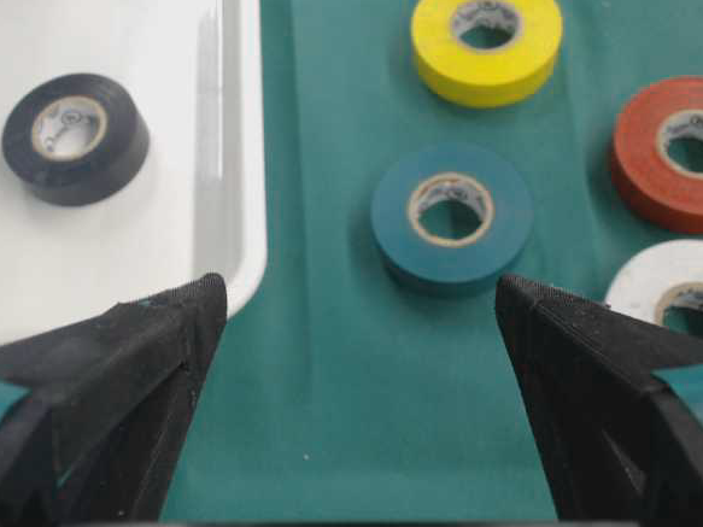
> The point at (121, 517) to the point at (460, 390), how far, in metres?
0.218 m
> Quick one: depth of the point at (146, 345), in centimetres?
11.9 cm
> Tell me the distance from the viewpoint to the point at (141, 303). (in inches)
5.4 in
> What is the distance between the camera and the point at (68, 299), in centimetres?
35.6 cm
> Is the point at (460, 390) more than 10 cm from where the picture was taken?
yes
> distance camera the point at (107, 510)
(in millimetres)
123 mm
